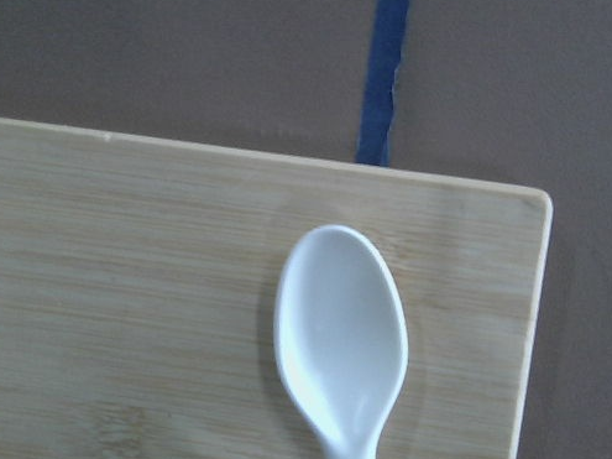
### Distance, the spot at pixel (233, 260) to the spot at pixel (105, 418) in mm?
56

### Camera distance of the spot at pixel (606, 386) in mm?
163

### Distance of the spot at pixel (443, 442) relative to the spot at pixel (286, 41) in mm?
120

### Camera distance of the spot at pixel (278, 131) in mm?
168

